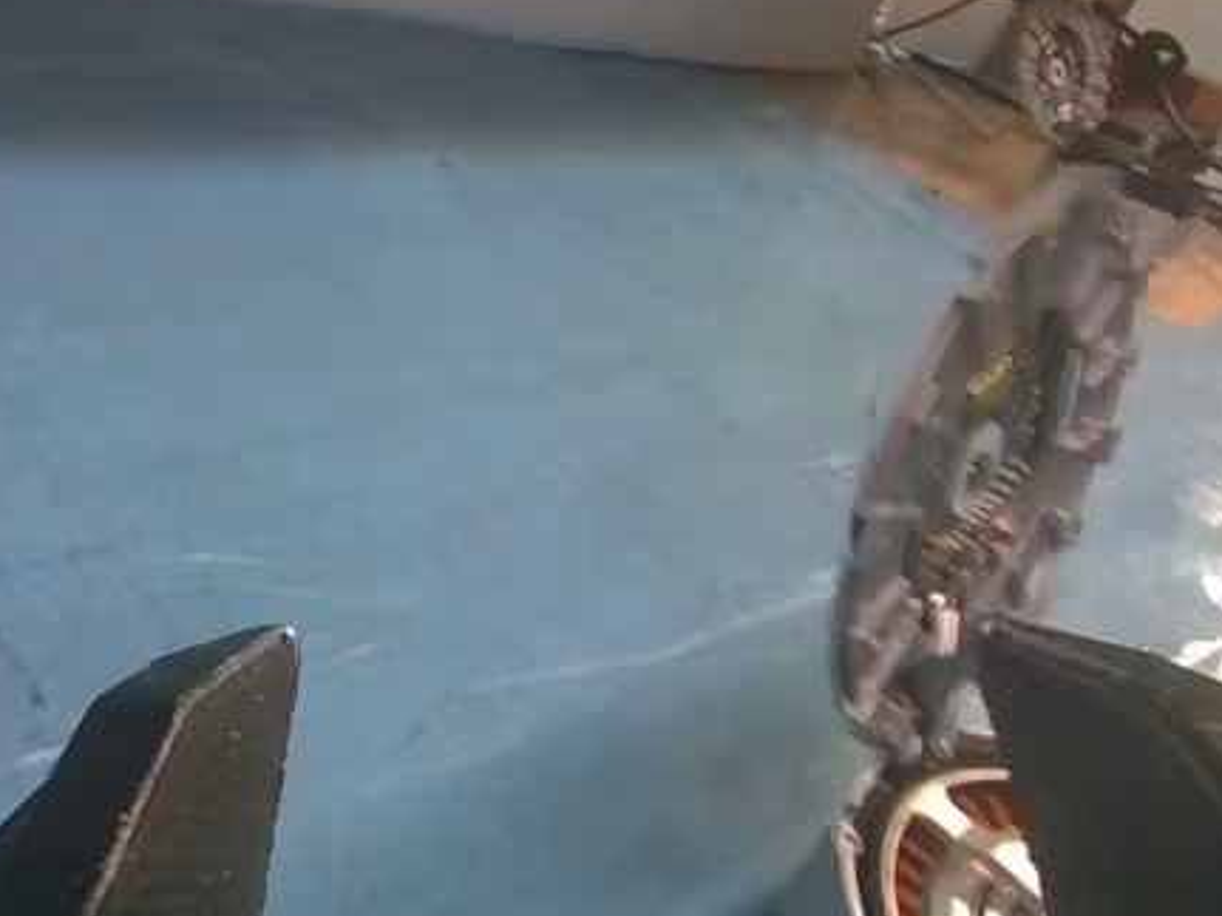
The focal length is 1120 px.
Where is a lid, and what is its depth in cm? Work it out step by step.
Position in the image: (1002, 432)
Edges: (869, 742), (1110, 172)
Size in pixels = √((1110 - 869)² + (742 - 172)²) = 619 px
Physical size ≈ 9.4 cm
Distance from the camera = focal length · physical size / size in pixels = 1120 · 9.4 / 619 = 17.0 cm
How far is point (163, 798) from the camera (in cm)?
7.5
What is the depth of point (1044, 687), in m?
0.09
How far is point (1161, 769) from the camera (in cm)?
7.4
